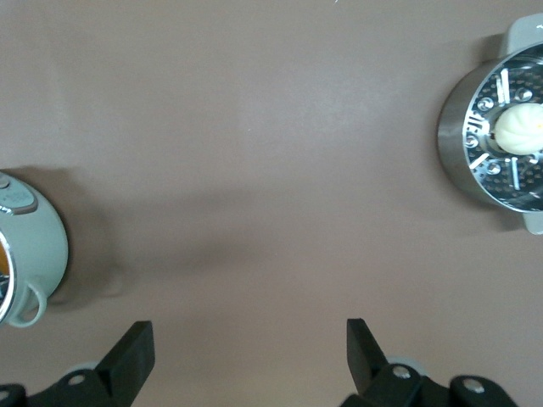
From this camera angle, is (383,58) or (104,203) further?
(104,203)

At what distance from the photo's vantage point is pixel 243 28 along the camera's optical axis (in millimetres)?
503

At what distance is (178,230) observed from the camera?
1.845 ft

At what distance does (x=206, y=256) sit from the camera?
1.871 feet

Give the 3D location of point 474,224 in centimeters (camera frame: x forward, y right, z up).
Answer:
(55.4, 34.2, -3.3)

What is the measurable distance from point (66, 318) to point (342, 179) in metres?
0.555

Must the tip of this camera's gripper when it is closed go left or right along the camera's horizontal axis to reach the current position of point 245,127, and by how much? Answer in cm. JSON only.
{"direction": "left", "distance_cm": 3.4}

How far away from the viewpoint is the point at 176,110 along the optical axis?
0.526 m

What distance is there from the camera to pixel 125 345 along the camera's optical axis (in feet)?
0.410

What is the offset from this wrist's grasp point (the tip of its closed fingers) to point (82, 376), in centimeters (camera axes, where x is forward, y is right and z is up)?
(-5.9, -5.1, 0.4)

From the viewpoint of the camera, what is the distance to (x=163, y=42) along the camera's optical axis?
508 mm

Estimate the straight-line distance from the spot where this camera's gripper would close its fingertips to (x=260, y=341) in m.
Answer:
0.474

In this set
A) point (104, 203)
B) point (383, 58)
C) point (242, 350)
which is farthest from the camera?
point (242, 350)

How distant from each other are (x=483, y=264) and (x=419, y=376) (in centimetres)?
56.8

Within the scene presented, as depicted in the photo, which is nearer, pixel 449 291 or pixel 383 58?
pixel 383 58

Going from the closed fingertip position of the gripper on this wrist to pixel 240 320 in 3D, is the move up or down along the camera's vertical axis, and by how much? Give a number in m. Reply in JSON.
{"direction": "down", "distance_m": 0.148}

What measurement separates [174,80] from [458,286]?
0.594 metres

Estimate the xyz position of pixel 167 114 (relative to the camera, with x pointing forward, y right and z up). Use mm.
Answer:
(528, -171, 145)

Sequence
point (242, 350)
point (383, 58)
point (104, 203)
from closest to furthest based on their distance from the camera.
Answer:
point (383, 58) → point (104, 203) → point (242, 350)

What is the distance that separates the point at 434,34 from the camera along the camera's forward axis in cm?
50.0

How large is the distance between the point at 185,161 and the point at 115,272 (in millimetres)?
237

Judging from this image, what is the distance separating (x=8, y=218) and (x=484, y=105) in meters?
0.727

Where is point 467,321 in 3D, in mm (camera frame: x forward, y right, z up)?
(586, 350, -211)

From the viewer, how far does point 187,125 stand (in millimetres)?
530

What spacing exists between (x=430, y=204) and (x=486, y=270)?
16.0 cm

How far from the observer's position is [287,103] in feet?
1.712
